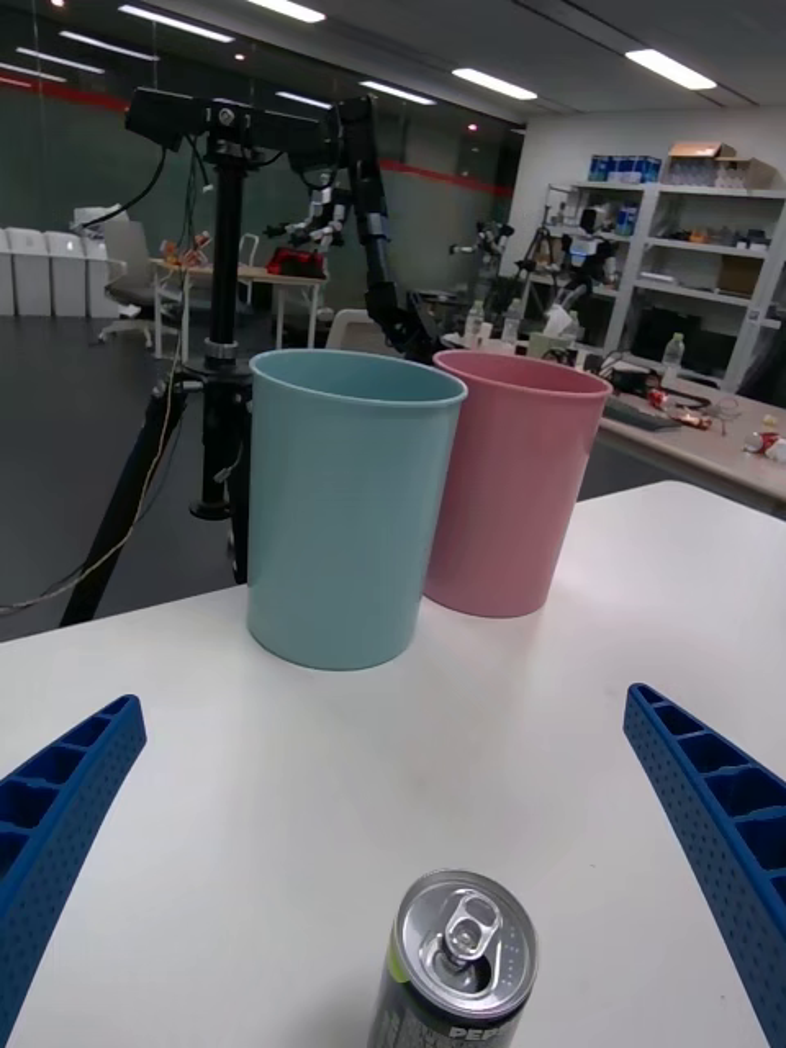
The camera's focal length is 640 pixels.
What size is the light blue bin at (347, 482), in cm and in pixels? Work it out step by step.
True size ≈ 26.7 cm
Opposite edges: (354, 669), (358, 354)
Size in pixels = sqrt((358 - 354)^2 + (669 - 354)^2) = 315 px
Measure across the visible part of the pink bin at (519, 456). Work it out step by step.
True size ≈ 26.6 cm
Opposite edges: (496, 615), (524, 357)
Size in pixels = sqrt((524 - 496)^2 + (615 - 357)^2) = 260 px
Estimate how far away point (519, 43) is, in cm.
572.0
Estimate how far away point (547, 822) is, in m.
0.406
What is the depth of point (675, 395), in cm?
232.0
